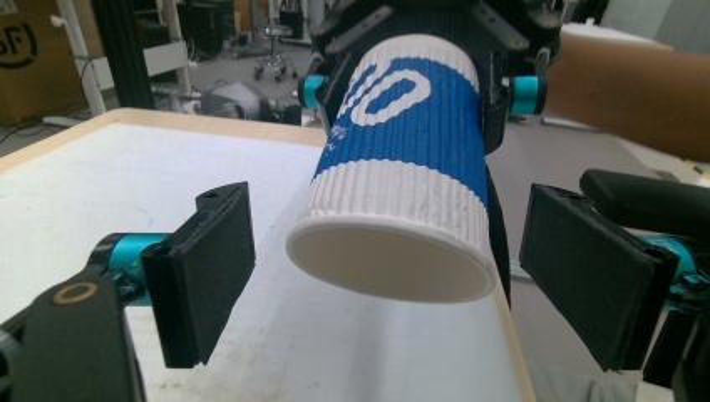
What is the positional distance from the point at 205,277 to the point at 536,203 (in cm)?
8.4

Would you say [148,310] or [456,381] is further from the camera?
[148,310]

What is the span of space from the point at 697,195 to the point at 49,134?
8.298ft

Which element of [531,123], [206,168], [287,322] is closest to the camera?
[287,322]

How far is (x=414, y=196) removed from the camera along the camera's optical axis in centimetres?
9.7

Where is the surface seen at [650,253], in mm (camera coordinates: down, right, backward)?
(10, 55, -67)

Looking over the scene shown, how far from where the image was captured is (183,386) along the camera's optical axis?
8.11 inches

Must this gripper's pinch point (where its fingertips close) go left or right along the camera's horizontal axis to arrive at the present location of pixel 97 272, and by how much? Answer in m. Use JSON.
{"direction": "left", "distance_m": 0.063}

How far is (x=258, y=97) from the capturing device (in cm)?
193.7

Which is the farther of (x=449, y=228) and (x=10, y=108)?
(x=10, y=108)

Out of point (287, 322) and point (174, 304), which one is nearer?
point (174, 304)

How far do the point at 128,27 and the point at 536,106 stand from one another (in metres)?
1.363

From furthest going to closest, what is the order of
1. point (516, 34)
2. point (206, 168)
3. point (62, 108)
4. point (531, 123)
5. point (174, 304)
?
point (531, 123) → point (62, 108) → point (206, 168) → point (516, 34) → point (174, 304)

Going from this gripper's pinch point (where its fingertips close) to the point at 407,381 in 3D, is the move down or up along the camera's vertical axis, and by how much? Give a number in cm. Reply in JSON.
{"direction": "down", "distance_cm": 10.1}

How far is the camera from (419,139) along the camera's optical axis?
111 millimetres

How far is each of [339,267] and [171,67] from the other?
2.667m

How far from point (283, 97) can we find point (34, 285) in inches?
101.18

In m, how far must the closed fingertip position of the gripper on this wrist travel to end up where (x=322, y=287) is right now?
0.180

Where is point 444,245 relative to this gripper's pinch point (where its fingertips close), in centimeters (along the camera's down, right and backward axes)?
(0.4, 1.3, 2.1)

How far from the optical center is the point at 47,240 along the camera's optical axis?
11.87 inches

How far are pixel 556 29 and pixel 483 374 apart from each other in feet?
0.643

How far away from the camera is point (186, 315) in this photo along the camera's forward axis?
70 mm

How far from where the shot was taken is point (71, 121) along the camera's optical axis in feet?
6.511

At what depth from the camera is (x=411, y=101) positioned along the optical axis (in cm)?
12.3

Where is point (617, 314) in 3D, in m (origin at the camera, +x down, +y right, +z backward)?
(0.022, 0.051, -0.070)

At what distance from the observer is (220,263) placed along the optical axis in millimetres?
82

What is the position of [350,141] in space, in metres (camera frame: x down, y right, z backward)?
(-0.019, -0.001, -0.115)
